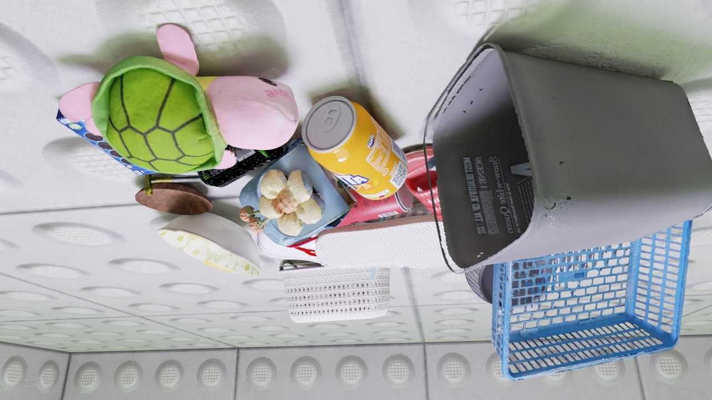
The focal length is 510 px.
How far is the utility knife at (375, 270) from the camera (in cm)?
89.3
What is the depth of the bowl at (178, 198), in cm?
79.1
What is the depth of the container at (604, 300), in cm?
86.8
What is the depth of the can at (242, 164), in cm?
63.8
